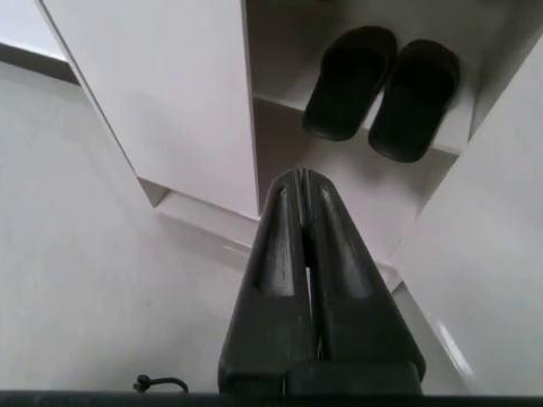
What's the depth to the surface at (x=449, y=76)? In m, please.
0.381 m

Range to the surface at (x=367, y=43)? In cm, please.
40.7 cm

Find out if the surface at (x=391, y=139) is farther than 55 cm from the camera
nope

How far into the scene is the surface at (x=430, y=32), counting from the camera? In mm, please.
437 mm

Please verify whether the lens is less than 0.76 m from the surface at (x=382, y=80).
yep

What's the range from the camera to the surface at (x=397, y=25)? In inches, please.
17.5 in

